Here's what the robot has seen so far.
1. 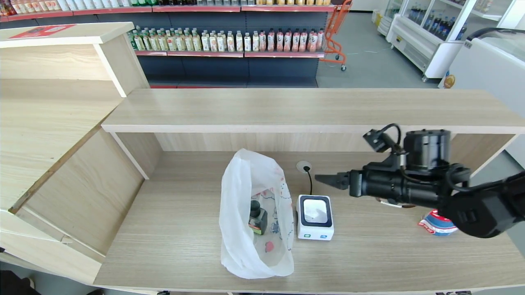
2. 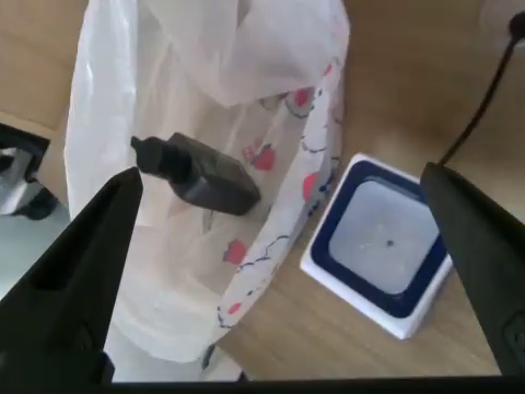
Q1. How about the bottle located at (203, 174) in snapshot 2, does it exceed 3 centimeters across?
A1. yes

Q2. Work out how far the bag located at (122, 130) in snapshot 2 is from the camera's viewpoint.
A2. Close to 28.0 centimeters.

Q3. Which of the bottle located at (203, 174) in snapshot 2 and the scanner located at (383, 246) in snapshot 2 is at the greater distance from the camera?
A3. The bottle, it's more distant.

